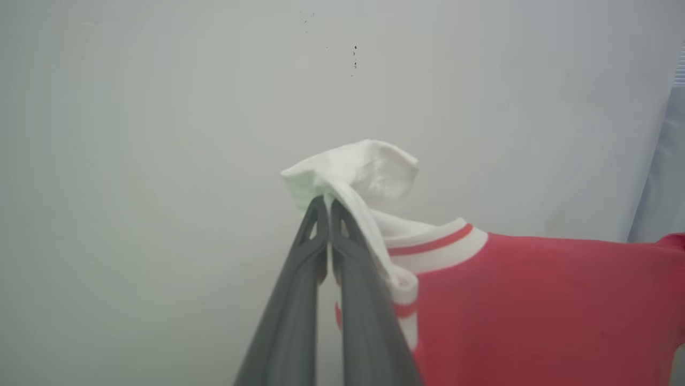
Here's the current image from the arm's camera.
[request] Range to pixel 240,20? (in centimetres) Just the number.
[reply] 38.6
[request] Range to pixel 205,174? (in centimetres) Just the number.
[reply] 41.4
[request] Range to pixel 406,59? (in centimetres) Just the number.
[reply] 46.2
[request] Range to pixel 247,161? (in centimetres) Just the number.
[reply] 42.8
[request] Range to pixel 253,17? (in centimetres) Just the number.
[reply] 39.0
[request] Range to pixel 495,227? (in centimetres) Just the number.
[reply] 59.2
